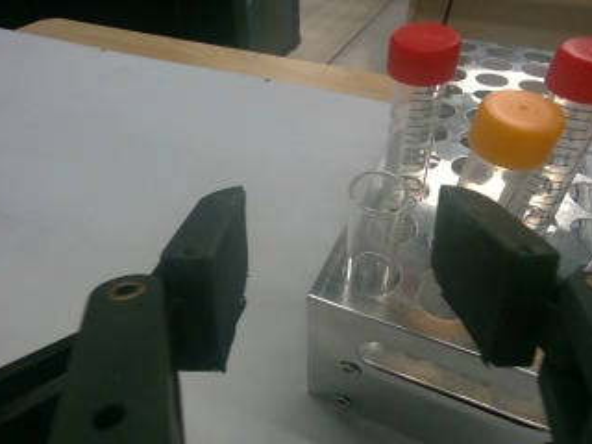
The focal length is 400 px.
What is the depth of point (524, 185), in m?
0.110
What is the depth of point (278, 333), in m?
0.196
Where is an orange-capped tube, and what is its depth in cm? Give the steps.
Location: (518, 124)
Edges: (470, 130), (543, 162)
Apparent size = sqrt((543 - 470)^2 + (162 - 130)^2) = 80 px
Physical size: about 1.9 cm
Distance = focal length * physical size / apparent size = 400 * 1.9 / 80 = 9.5 cm
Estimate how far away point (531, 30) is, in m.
1.234
